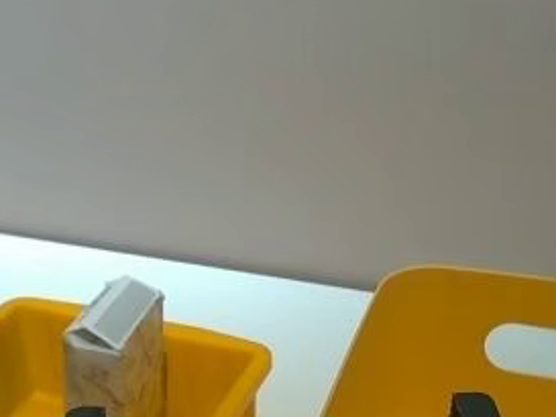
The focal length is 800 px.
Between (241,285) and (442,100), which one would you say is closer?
(442,100)

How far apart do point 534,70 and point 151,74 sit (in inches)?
11.27

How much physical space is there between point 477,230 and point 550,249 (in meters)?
0.056

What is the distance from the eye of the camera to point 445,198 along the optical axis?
0.623 meters

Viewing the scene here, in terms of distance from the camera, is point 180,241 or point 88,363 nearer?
point 88,363

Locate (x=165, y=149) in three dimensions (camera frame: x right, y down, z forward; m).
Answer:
(-0.093, -0.048, 0.672)

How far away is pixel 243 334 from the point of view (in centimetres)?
60.2

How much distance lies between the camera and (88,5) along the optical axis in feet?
2.082

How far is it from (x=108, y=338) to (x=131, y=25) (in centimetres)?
31.5

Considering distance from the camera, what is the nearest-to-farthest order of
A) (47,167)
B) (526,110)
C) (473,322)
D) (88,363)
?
(88,363)
(473,322)
(526,110)
(47,167)

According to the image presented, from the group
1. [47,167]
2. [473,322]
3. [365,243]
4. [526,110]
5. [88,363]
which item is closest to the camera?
[88,363]

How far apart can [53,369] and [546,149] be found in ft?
1.228

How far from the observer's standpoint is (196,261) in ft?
2.329

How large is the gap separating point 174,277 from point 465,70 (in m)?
0.286

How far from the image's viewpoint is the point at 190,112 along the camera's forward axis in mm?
651

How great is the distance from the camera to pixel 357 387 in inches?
15.30

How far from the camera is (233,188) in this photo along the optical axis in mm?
670

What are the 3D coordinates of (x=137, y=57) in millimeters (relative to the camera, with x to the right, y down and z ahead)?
(-111, -117, 643)

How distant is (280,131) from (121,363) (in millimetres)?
288

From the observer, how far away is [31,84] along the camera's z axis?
680mm

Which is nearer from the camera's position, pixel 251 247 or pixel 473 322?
pixel 473 322

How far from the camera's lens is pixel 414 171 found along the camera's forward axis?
24.43 inches

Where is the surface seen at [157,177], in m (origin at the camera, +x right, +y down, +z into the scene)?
(-0.103, -0.025, 0.686)
